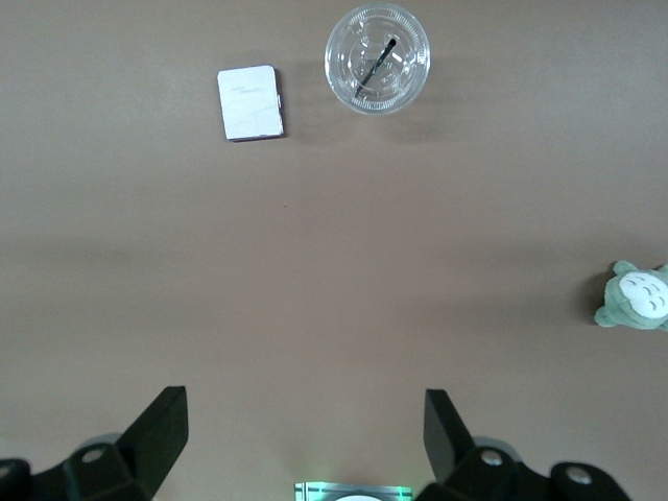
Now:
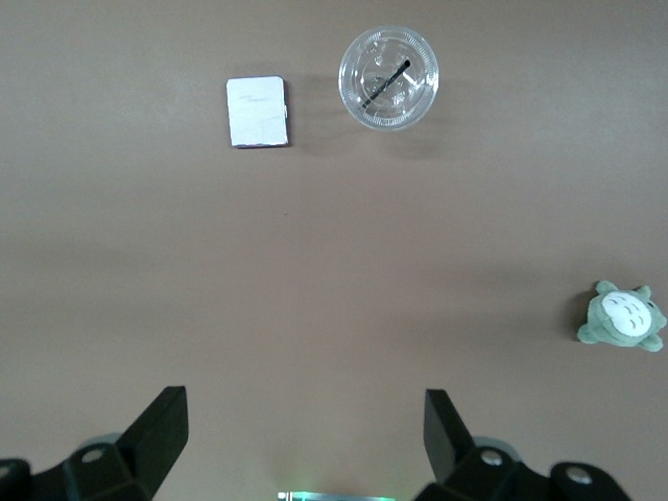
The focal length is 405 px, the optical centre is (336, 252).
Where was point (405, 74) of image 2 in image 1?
[394, 54]
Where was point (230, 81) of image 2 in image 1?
[220, 73]
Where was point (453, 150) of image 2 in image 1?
[455, 131]
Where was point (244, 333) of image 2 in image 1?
[251, 327]
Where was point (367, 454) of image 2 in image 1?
[381, 444]
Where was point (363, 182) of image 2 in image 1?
[363, 169]
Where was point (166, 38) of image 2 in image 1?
[155, 33]
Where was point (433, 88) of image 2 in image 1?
[425, 66]
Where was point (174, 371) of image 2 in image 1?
[186, 367]
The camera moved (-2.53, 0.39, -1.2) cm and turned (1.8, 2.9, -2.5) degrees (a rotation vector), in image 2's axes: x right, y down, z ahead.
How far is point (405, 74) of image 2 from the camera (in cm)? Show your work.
Match in image 1: (394, 54)
Lens distortion: small
Without the rotation = (394, 54) rotated by (-1.8, -2.9, 2.5) degrees = (381, 73)
Disparity in x = 381 − 405 = -24 px
Pixels from centre = 381 − 336 = 45 px
Depth = (focal length × move right − pixels from centre × move ahead) ÷ disparity = (405 × (-2.53) − 45 × (-1.2)) ÷ (-24) = (-1024.65 − (-54)) ÷ (-24) = -970.65 ÷ (-24) = 40.4 cm
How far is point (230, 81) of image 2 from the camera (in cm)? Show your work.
Match in image 1: (220, 73)
Lens distortion: small
Without the rotation = (220, 73) rotated by (-1.8, -2.9, 2.5) degrees = (207, 80)
Disparity in x = 207 − 230 = -23 px
Pixels from centre = 207 − 336 = -129 px
Depth = (focal length × move right − pixels from centre × move ahead) ÷ disparity = (405 × (-2.53) − (-129) × (-1.2)) ÷ (-23) = (-1024.65 − 154.8) ÷ (-23) = -1179.45 ÷ (-23) = 51.3 cm
